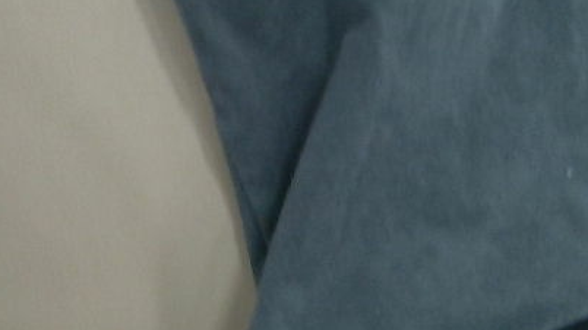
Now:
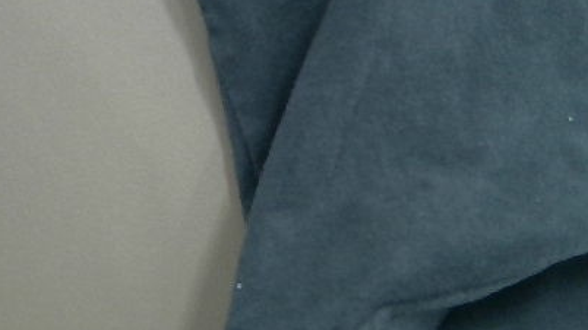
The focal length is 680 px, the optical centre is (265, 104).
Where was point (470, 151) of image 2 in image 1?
[468, 207]
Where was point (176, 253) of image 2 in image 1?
[191, 320]
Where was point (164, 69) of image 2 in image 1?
[173, 144]
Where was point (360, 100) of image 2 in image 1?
[361, 165]
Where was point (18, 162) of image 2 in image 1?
[38, 242]
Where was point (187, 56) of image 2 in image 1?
[195, 130]
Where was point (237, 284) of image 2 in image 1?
out of view
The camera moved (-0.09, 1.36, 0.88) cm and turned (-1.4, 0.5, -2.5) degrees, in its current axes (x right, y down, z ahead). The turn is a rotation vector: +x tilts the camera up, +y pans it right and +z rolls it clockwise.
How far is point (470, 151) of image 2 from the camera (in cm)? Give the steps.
Match in image 1: (468, 207)
Lens distortion: small
Without the rotation = (468, 207) rotated by (1.4, -0.5, 2.5) degrees = (457, 198)
Disparity in y = 198 - 151 = 47 px
Pixels from centre = 198 - 104 = 94 px
Depth = (focal length × move down - pixels from centre × move ahead) / disparity = (680 × 1.36 - 94 × 0.88) / 47 = (924.8 - 82.72) / 47 = 842.08 / 47 = 17.9 cm
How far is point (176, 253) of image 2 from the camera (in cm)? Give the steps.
Match in image 1: (191, 320)
Lens distortion: small
Without the rotation = (191, 320) rotated by (1.4, -0.5, 2.5) degrees = (177, 299)
Disparity in y = 299 - 253 = 46 px
Pixels from centre = 299 - 104 = 195 px
Depth = (focal length × move down - pixels from centre × move ahead) / disparity = (680 × 1.36 - 195 × 0.88) / 46 = (924.8 - 171.6) / 46 = 753.2 / 46 = 16.4 cm
